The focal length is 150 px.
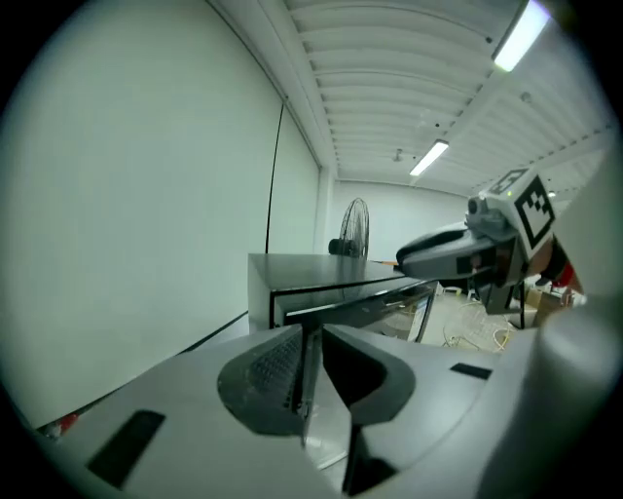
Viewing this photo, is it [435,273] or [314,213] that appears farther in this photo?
[314,213]

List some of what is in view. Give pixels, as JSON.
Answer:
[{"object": "fridge", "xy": [301, 268]}]

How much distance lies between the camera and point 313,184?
2593 mm

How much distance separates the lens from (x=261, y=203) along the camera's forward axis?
3.826 ft

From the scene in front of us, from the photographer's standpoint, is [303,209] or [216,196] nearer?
[216,196]

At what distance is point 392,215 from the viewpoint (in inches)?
137.16

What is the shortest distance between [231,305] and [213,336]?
25.8cm

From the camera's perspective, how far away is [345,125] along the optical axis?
1874 mm

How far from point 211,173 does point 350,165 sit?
3.302 meters

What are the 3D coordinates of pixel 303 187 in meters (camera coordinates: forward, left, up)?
(2.073, 0.110, 0.941)

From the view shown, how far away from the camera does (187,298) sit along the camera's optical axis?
0.608m

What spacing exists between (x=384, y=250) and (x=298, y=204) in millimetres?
2766

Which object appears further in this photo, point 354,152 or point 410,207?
point 410,207

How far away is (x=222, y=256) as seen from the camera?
0.837m

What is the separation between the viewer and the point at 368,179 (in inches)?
133.63

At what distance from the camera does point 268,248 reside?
135.3cm

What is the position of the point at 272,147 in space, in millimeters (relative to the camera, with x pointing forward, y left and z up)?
(1169, 355, 953)

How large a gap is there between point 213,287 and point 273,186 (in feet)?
3.277
